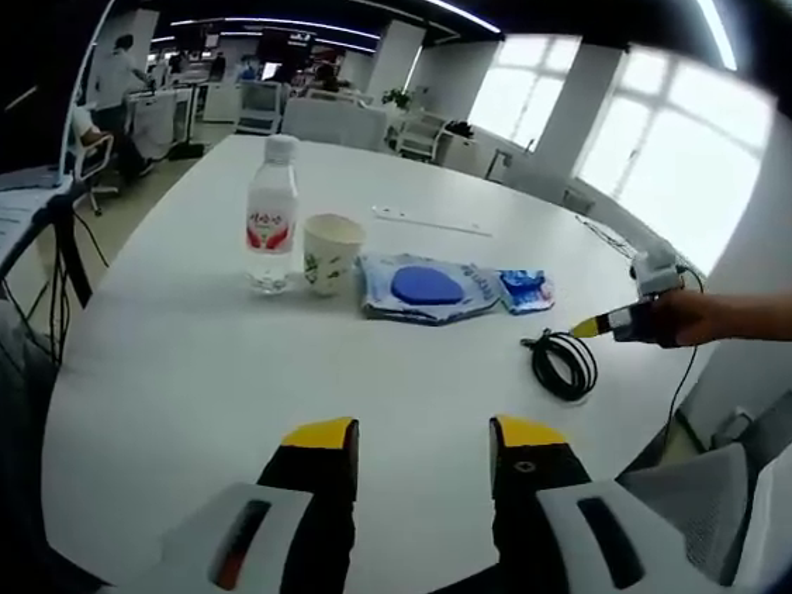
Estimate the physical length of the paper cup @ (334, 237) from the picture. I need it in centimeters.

9.3 cm

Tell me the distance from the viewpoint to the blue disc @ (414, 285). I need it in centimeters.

40.5 cm

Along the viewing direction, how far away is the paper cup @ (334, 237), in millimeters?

323 mm

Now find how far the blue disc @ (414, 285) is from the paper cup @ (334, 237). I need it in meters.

0.132 m

